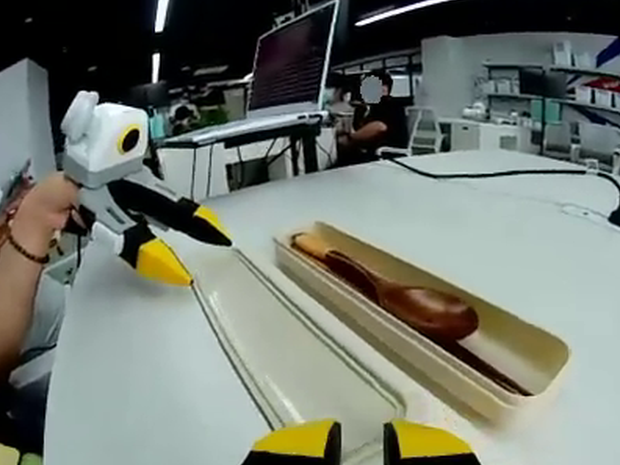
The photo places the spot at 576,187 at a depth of forty-nine centimetres.
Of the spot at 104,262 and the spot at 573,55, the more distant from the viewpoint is the spot at 573,55.
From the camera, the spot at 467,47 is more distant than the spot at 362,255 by four hundred twenty-two centimetres.
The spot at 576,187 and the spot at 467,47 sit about five hundred forty centimetres from each other.
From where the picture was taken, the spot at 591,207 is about thirty-seven centimetres away.
